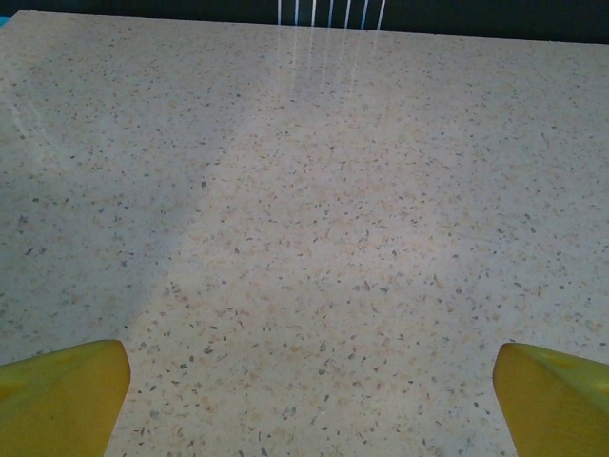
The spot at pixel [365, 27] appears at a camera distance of 40.9 cm.
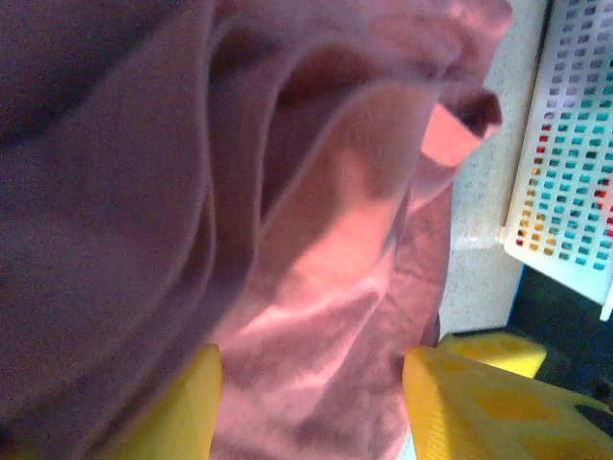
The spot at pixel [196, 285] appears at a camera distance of 9.0 cm.
